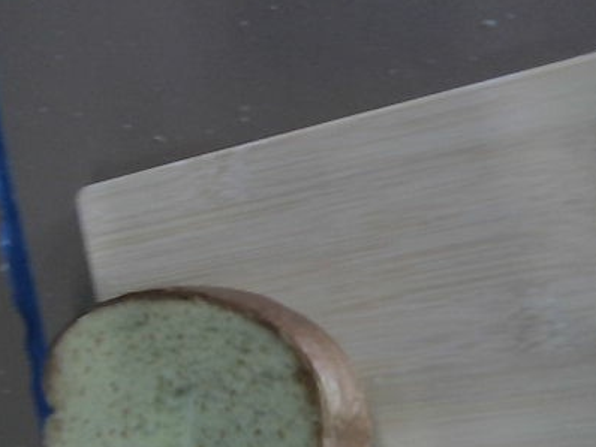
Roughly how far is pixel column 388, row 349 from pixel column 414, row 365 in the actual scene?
8 mm
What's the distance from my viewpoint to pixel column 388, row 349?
197 mm
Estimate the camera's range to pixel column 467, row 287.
191 mm
